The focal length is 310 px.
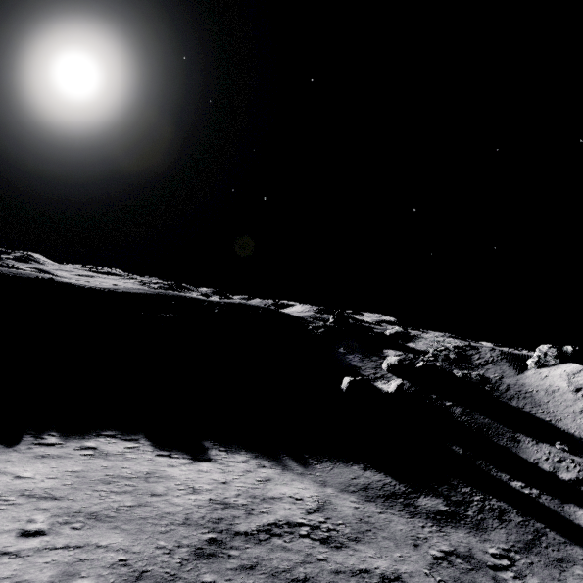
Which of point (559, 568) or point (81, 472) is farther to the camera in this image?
point (559, 568)

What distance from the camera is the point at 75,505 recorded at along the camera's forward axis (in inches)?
484

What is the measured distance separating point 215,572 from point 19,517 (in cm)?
730

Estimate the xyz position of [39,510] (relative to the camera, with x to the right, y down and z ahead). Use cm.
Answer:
(-945, 823, 1165)

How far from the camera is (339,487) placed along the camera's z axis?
18753 millimetres

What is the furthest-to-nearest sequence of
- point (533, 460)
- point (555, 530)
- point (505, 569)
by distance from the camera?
point (533, 460) > point (555, 530) > point (505, 569)

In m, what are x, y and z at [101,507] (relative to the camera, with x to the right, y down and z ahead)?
(-7.63, 8.68, 12.48)

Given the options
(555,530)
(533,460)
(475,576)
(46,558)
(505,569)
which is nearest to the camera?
(46,558)

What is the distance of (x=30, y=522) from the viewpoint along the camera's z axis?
11.0 m

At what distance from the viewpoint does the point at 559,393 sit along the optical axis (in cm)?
3111

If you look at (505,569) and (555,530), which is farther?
(555,530)

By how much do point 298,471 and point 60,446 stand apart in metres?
13.3

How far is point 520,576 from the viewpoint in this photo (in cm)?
1469

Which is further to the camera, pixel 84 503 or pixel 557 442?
pixel 557 442

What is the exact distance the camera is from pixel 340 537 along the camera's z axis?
46.3ft

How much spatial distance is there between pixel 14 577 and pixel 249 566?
7.02 meters

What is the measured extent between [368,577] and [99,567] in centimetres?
966

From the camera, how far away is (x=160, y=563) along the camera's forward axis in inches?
407

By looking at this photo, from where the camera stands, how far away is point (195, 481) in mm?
15675

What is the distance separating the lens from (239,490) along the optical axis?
1575 cm

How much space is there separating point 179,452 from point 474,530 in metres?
17.3

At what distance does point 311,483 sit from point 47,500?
41.8 ft

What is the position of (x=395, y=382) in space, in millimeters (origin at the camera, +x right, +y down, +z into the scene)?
(10717, 9514, 32454)
